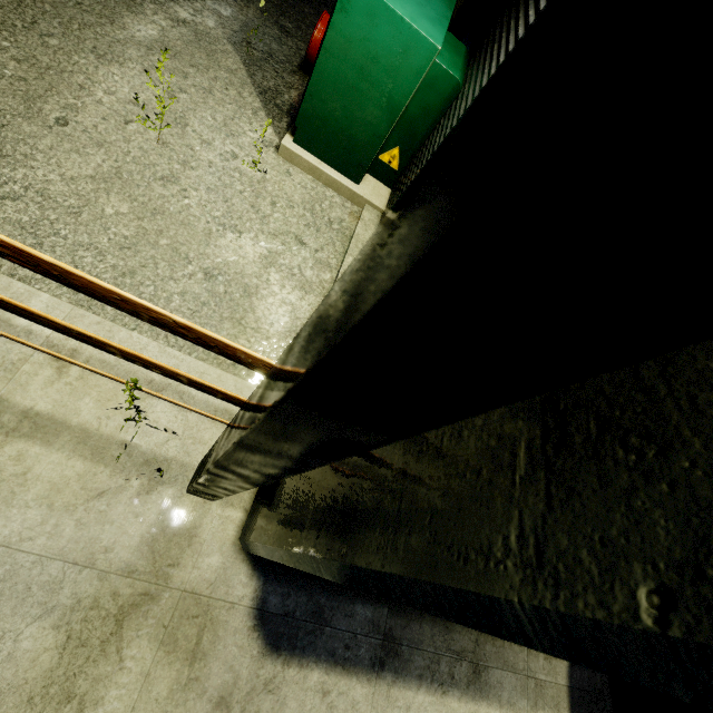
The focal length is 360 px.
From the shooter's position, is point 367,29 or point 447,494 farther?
point 367,29

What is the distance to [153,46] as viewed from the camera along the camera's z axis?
3514 millimetres

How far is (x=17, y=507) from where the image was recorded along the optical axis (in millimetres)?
1769

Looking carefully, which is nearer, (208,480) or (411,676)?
(208,480)

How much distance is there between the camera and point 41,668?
161cm

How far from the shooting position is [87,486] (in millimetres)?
1922

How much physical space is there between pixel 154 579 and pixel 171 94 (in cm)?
403

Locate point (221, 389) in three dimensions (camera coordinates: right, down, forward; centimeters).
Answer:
(-70, 17, 185)

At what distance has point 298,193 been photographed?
12.0 ft

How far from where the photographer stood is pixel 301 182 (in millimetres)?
3750

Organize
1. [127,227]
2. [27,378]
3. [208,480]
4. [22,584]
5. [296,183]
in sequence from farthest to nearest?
[296,183]
[127,227]
[27,378]
[22,584]
[208,480]

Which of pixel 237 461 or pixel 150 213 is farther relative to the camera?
pixel 150 213

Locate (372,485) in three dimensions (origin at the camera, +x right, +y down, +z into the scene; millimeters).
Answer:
(45, 360, 996)

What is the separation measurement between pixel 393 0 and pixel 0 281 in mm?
3318

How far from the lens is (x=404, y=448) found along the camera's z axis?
3.06 ft

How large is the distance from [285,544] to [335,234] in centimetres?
305

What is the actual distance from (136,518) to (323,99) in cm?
363

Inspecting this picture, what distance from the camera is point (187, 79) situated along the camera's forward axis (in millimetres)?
3557

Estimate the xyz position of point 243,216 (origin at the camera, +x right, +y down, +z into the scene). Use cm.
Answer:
(-103, -127, 324)

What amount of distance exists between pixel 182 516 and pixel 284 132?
12.7 feet

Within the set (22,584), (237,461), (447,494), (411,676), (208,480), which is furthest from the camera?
(411,676)

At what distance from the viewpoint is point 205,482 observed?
4.82 feet

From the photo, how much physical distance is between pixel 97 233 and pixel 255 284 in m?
1.15
